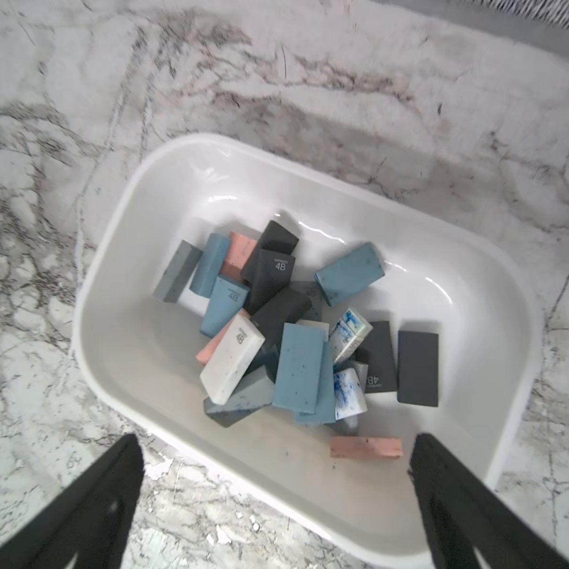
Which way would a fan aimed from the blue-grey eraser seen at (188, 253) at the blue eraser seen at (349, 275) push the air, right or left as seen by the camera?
right
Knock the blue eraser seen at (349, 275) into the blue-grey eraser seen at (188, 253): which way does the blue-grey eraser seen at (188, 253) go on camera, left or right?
left
